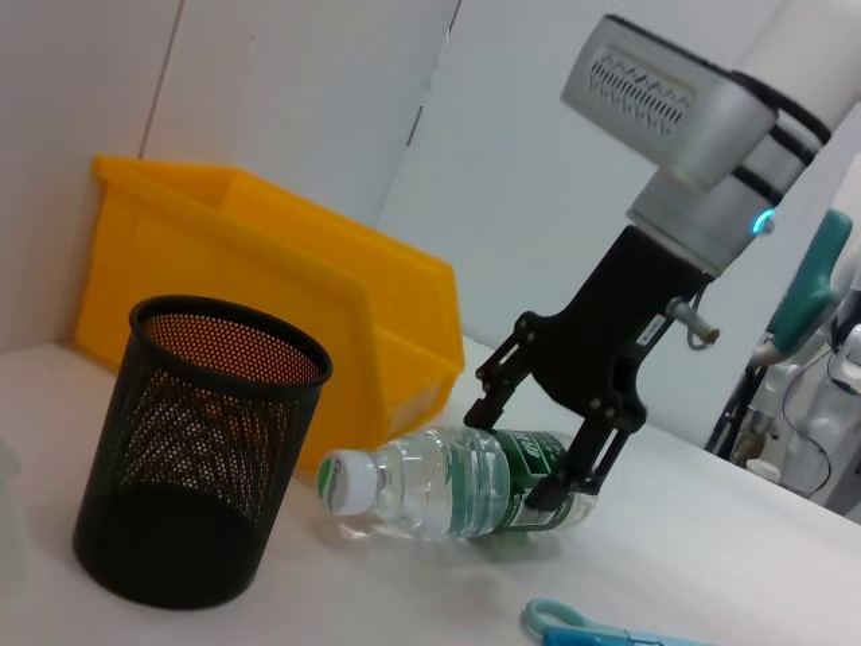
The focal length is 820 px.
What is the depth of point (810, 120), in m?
0.35
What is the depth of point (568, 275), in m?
0.83
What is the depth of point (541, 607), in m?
0.42
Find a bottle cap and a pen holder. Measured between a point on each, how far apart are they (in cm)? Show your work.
Bottle cap: pixel (347, 471), depth: about 37.9 cm
Pen holder: pixel (219, 382), depth: about 29.8 cm
Difference in the image plane: about 6.1 cm
Depth difference = 37.9 - 29.8 = 8.1 cm
Total distance = sqrt(difference in the image plane^2 + depth difference^2) = sqrt(6.1^2 + 8.1^2) = 10.1 cm
